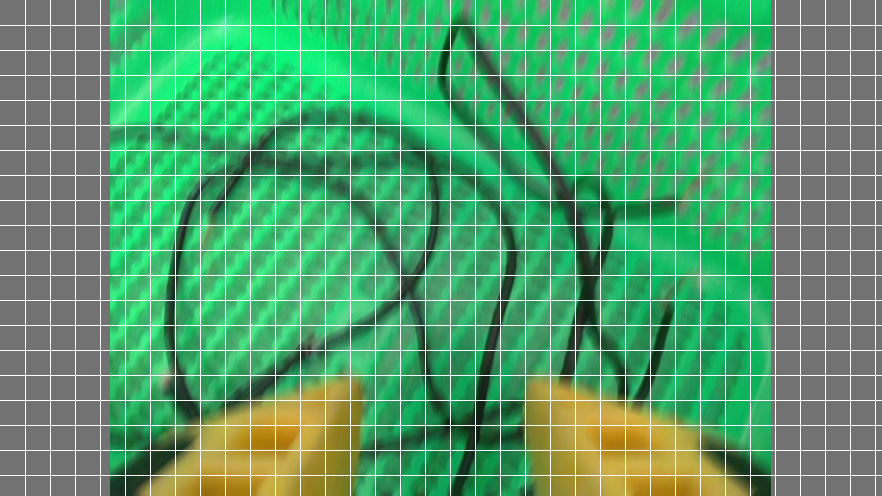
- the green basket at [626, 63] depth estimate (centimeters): 12.3
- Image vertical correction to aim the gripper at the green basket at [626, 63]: up
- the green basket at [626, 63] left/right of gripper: right
